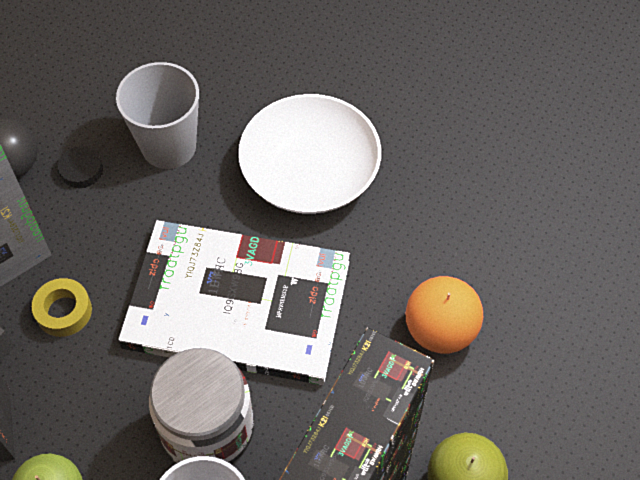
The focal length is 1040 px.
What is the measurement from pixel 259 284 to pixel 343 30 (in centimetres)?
35.6

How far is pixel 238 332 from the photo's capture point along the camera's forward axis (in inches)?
39.53

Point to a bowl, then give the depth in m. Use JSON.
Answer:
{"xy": [309, 153], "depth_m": 1.126}

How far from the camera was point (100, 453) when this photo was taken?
3.160 feet

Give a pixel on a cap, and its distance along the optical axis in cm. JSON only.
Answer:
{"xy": [80, 167], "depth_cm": 110.7}

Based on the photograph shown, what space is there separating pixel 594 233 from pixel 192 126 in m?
0.432

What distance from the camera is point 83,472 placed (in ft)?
3.130

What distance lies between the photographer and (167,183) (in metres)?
1.112

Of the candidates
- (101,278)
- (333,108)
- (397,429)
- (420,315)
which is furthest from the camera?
(333,108)

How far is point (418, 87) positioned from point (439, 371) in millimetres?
346

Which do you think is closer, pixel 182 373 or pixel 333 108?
pixel 182 373

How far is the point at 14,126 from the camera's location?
3.524 ft

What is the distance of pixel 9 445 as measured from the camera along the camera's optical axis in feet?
3.107

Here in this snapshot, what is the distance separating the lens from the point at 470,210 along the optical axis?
3.590 ft

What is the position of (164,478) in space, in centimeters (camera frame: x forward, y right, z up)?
(83.5, -12.5, -19.2)

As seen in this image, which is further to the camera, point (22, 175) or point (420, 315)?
point (22, 175)

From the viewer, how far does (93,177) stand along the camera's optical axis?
3.621 feet

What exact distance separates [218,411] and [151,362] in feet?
0.492

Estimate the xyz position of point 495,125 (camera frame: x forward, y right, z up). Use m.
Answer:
(1.149, 0.194, 0.127)
